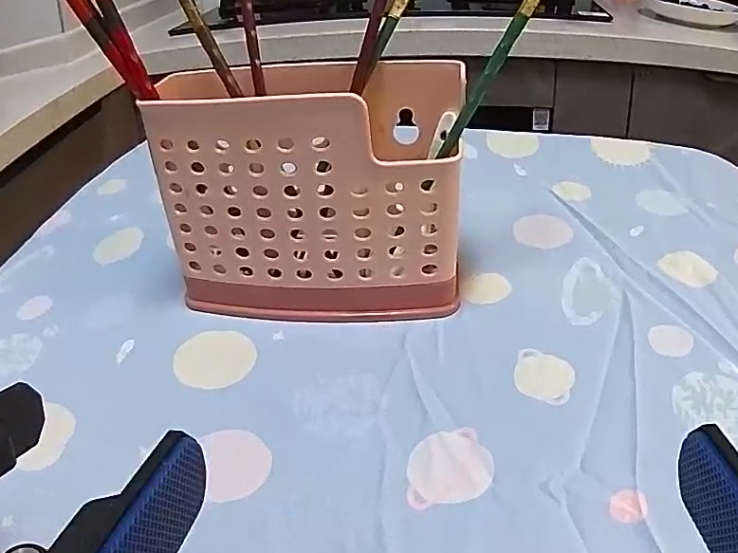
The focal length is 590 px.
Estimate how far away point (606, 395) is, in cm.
31.1
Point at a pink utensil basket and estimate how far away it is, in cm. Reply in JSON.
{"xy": [304, 203], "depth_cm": 32.1}
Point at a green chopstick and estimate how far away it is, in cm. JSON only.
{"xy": [473, 100], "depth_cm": 33.3}
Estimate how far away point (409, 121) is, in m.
0.360
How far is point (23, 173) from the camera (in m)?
0.605
